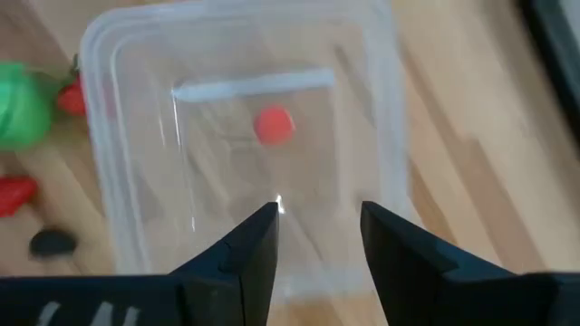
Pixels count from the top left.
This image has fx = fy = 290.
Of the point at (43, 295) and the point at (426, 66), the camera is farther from the point at (426, 66).
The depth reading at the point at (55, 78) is 211 mm.
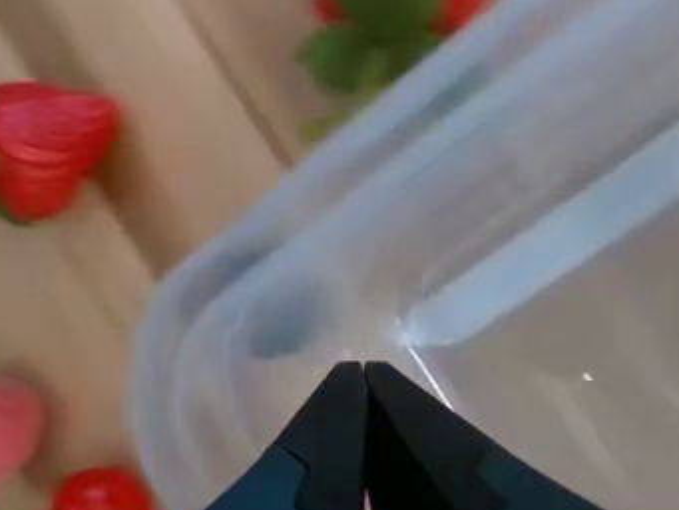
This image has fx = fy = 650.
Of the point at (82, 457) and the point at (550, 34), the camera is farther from the point at (82, 457).
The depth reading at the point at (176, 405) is 160 mm.
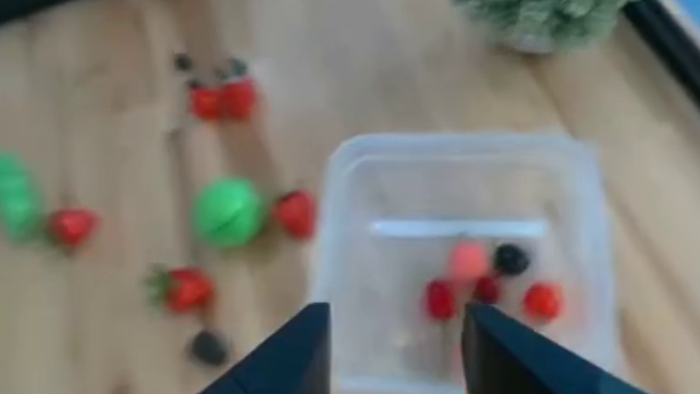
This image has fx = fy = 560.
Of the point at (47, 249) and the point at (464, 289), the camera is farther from the point at (47, 249).
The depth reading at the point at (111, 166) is 480 mm.
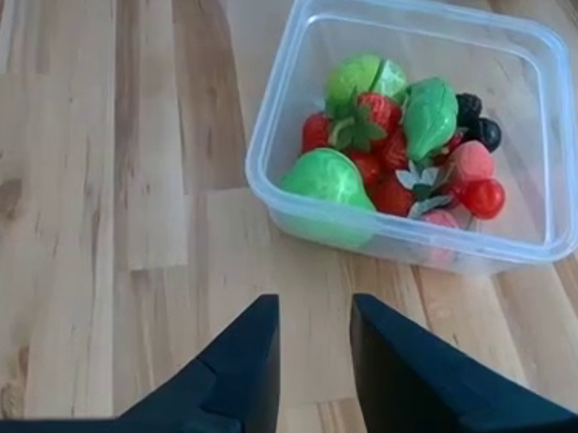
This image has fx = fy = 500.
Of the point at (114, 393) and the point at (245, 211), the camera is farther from the point at (245, 211).
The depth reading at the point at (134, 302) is 273 mm.
